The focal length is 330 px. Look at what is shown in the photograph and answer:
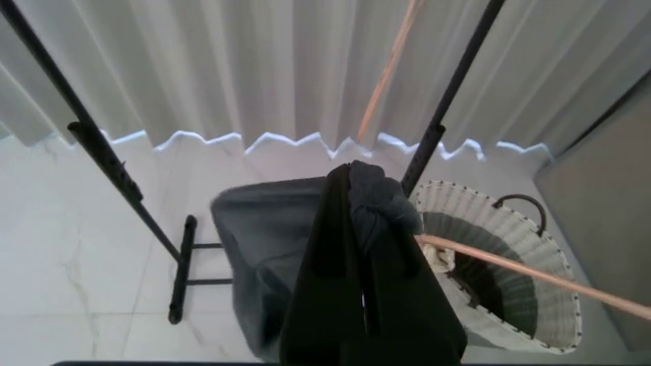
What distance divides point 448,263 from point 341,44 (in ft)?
2.720

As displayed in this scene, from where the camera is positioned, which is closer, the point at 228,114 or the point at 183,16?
the point at 183,16

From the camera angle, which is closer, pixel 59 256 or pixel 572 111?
pixel 59 256

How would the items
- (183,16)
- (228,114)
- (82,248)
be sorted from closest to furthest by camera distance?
(183,16) → (82,248) → (228,114)

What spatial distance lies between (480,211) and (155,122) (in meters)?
1.337

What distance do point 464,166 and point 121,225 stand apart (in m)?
1.550

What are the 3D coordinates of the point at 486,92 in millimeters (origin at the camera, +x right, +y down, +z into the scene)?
(677, -391, 1369)

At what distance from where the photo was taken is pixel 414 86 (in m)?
1.358

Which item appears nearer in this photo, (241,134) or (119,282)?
(119,282)

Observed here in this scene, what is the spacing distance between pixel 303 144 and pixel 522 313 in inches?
43.08

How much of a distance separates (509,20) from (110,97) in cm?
154.2

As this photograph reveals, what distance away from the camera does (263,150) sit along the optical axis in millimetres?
1556

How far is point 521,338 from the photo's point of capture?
773 mm

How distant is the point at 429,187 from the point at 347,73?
564 millimetres

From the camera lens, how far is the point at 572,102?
145.6 cm

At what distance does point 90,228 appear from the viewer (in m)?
1.274

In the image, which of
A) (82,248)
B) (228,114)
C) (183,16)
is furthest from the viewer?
(228,114)

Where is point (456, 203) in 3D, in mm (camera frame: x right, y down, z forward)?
(412, 57, 1030)

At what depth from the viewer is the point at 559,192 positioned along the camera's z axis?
1.492m

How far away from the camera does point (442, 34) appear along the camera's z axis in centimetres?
116.5

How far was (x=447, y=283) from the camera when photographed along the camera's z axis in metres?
0.807

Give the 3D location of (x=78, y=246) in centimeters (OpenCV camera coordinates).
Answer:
(-93.1, 23.1, 123.2)

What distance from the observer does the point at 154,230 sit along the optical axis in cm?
96.2
